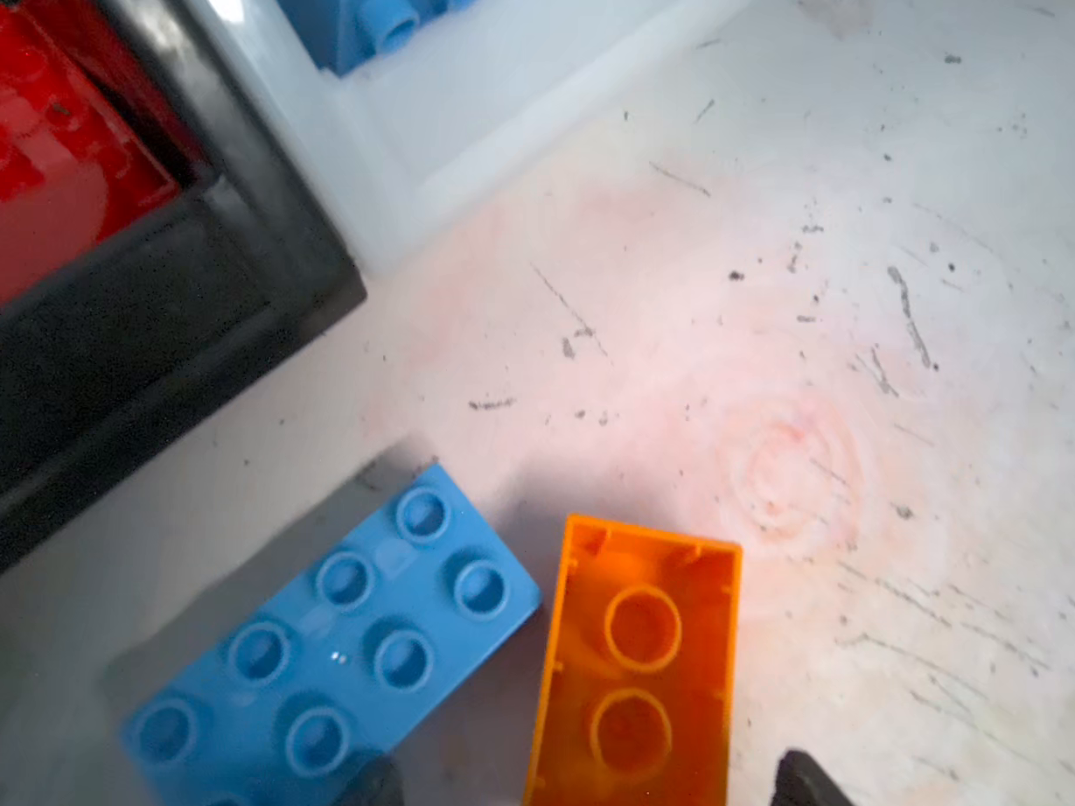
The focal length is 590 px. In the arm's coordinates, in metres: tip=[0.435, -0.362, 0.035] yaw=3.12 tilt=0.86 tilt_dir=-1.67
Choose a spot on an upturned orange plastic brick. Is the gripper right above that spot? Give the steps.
Upturned orange plastic brick: pixel (636, 684)
Spot straight below the gripper: (588, 762)
Error right in the image ≈ 0.008 m
Error up in the image ≈ 0.011 m
Image right, in the arm's axes = (cos(yaw), sin(yaw)) = (cos(3.12), sin(3.12)) = (-1.000, 0.022)
Image up, in the arm's axes = (-sin(yaw), cos(yaw)) = (-0.022, -1.000)
Move = error right * image right + error up * image up = 0.008 * (-1.000, 0.022) + 0.011 * (-0.022, -1.000) = (-0.008, -0.011) m
Goal = tip + move = (0.435, -0.362) + (-0.008, -0.011) = (0.427, -0.373) m
Distance to move = sqrt((-0.008)^2 + (-0.011)^2) = 0.014 m
Lined up (within 0.02 m)? 0.014 < 0.02, so yes
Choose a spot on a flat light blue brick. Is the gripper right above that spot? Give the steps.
Flat light blue brick: pixel (330, 676)
Spot straight below the gripper: (588, 762)
Error right in the image ≈ -0.041 m
Error up in the image ≈ 0.013 m
Image right, in the arm's axes = (cos(yaw), sin(yaw)) = (cos(3.12), sin(3.12)) = (-1.000, 0.022)
Image up, in the arm's axes = (-sin(yaw), cos(yaw)) = (-0.022, -1.000)
Move = error right * image right + error up * image up = -0.041 * (-1.000, 0.022) + 0.013 * (-0.022, -1.000) = (0.041, -0.014) m
Goal = tip + move = (0.435, -0.362) + (0.041, -0.014) = (0.476, -0.376) m
Distance to move = sqrt(0.041^2 + (-0.014)^2) = 0.043 m
Lined up (within 0.02 m)? 0.043 >= 0.02, so no
